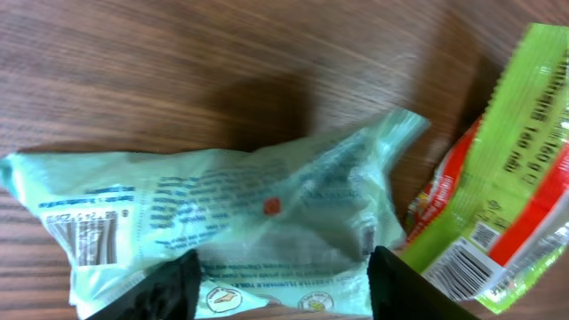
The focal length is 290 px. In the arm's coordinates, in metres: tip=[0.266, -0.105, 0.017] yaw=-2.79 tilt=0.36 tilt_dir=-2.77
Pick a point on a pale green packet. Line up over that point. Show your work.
Pale green packet: pixel (279, 209)
Where the gripper would land: (282, 262)
Error right in the image ≈ -0.001 m
Error up in the image ≈ 0.022 m
Image right, in the arm's axes = (cos(yaw), sin(yaw)) = (cos(-2.79), sin(-2.79)) = (-0.939, -0.344)
Image up, in the arm's axes = (-sin(yaw), cos(yaw)) = (0.344, -0.939)
Move = error right · image right + error up · image up = -0.001 · (-0.939, -0.344) + 0.022 · (0.344, -0.939) = (0.009, -0.020) m
Target = tip + move = (0.266, -0.105) + (0.009, -0.020) = (0.275, -0.125) m
Distance to move = √(0.009² + (-0.020)²) = 0.022 m
Lined up to begin with (within 0.02 m)? 0.022 ≥ 0.02, so no
